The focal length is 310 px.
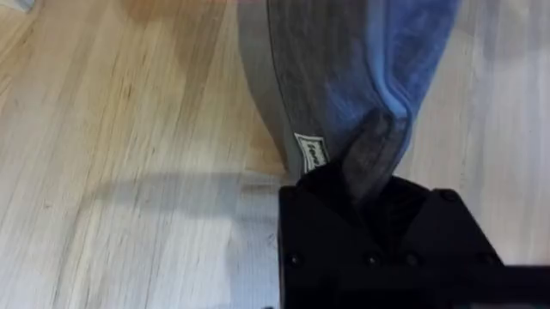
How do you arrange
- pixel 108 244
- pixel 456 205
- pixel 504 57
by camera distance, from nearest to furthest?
pixel 456 205 → pixel 108 244 → pixel 504 57

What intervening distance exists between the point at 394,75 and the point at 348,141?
0.134 ft

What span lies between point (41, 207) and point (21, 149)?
45 mm

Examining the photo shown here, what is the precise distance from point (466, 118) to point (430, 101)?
37 mm

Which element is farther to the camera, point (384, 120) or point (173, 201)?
point (173, 201)

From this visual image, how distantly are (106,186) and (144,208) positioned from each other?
3.2cm

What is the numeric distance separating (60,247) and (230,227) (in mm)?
119

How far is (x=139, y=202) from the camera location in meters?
0.232

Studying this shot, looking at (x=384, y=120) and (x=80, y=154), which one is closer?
(x=384, y=120)

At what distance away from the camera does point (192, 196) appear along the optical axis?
0.238 m

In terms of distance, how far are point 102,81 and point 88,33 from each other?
4.1 centimetres

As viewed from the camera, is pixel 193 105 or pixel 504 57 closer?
pixel 193 105

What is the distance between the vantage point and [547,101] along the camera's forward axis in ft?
0.965

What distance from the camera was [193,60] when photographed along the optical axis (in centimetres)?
25.4

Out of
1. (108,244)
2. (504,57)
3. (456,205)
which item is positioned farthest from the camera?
(504,57)

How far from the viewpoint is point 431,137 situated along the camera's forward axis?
10.71 inches

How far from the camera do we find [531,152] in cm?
28.3

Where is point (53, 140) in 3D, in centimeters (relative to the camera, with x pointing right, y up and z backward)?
(-16.1, 1.3, -23.0)

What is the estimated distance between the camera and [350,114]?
16.0cm

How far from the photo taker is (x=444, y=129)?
275 mm

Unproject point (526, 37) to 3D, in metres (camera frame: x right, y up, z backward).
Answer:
(0.245, 0.116, -0.302)

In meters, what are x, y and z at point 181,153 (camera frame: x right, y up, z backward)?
(-0.070, 0.003, -0.241)

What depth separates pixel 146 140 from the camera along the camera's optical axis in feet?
0.785
